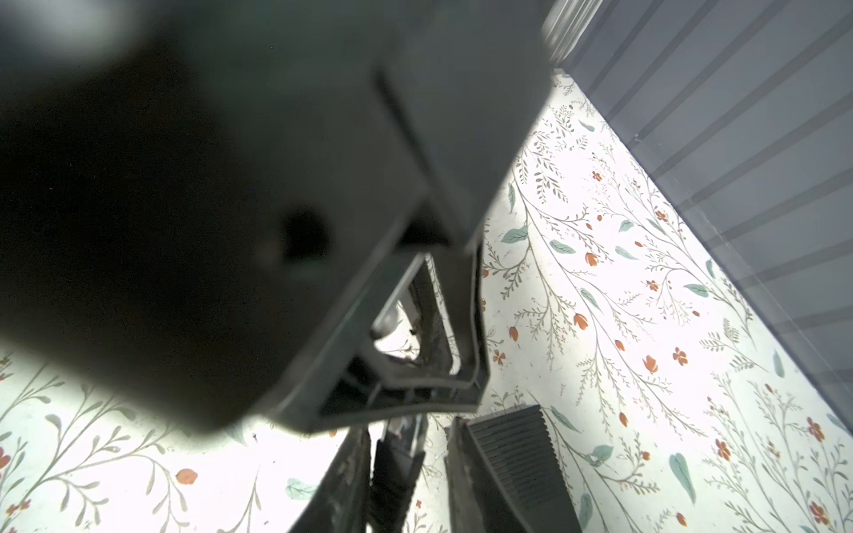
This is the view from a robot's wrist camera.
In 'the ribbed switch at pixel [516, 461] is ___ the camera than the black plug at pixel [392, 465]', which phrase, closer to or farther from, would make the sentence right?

farther from

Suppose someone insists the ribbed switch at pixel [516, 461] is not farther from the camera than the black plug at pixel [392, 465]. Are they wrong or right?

wrong

